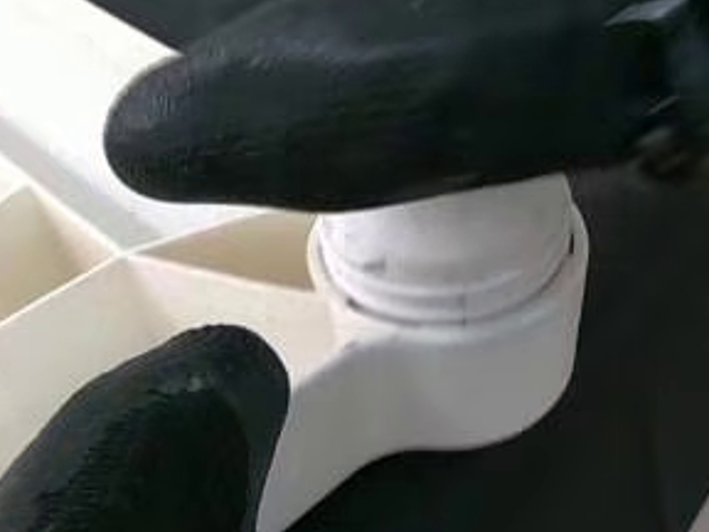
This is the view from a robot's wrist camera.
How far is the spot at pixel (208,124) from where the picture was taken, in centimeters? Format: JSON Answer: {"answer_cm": 12.2}
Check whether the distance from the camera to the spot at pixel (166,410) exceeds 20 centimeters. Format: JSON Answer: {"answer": false}
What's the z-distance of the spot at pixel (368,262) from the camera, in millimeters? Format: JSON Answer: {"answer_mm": 187}
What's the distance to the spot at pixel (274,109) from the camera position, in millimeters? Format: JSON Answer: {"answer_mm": 120}
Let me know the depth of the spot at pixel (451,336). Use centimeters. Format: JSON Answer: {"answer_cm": 19.6}
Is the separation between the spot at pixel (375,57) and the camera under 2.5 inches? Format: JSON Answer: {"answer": false}
